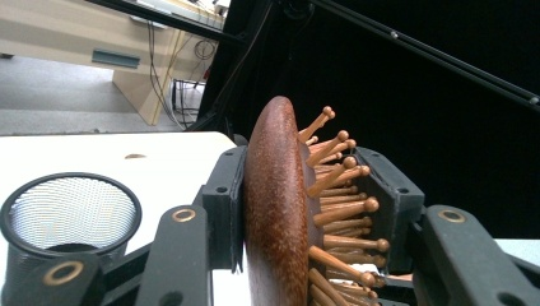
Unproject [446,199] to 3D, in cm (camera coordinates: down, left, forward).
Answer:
(18.1, -68.2, 105.5)

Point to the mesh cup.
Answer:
(70, 216)

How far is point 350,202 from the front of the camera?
0.093 m

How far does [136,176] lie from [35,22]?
3.595 feet

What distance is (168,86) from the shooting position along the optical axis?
1.605m

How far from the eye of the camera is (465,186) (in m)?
1.009

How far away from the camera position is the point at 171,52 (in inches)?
58.50

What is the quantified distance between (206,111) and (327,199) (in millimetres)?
1510

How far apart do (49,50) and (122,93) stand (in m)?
0.675

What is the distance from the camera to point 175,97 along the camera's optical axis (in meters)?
1.730

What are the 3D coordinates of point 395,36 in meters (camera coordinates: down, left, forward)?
(-0.445, -0.483, 1.050)

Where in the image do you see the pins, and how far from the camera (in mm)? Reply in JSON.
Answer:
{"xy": [347, 207], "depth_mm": 87}

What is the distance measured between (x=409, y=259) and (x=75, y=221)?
285 millimetres

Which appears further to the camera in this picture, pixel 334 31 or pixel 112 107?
pixel 112 107

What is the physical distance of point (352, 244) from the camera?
8.4cm

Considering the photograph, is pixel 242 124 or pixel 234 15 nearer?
pixel 234 15

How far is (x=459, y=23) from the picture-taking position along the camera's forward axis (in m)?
0.959

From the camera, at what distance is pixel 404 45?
1.032m

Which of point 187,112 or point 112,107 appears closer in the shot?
point 112,107
